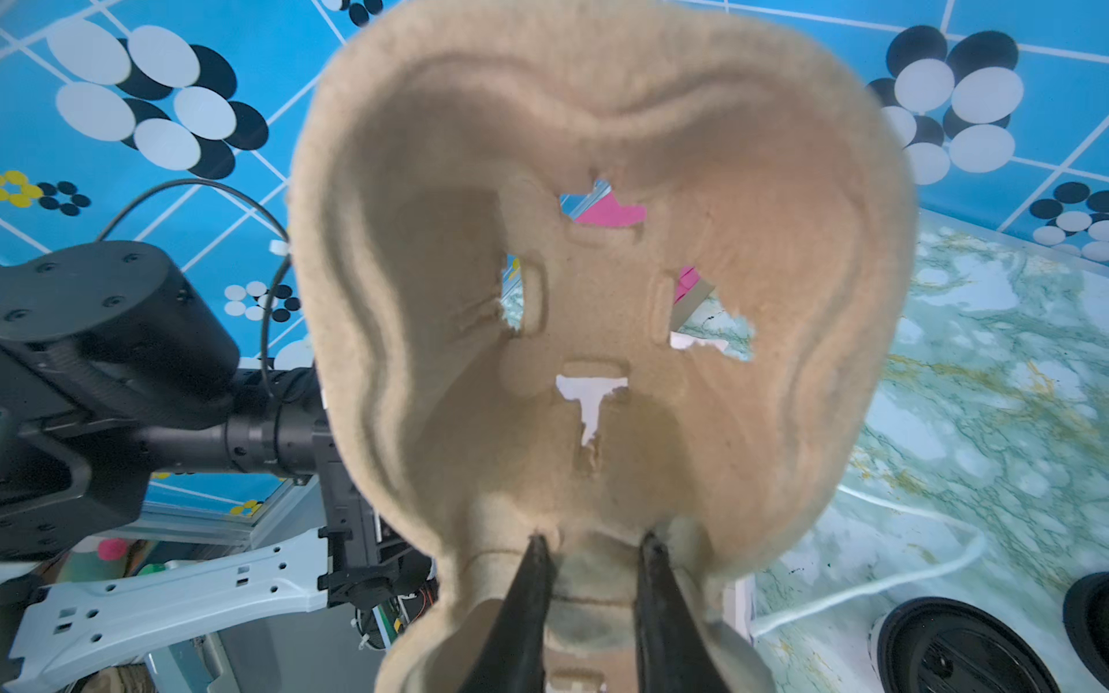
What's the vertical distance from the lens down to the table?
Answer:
483 millimetres
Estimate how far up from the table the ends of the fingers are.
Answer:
384 millimetres
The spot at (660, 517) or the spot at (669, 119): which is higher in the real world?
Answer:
the spot at (669, 119)
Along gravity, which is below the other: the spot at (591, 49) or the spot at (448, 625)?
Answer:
the spot at (448, 625)
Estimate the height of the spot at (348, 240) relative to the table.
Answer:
452 millimetres
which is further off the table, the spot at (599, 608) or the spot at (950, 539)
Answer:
the spot at (599, 608)
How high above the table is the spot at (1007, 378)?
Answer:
0 millimetres
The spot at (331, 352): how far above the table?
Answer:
443 millimetres
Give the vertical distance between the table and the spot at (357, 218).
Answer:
454 millimetres
